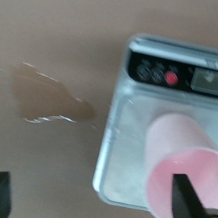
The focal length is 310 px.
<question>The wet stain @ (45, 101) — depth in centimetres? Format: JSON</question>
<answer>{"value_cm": 35.2}</answer>
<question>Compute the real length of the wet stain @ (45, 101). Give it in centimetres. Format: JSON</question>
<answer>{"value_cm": 8.8}</answer>
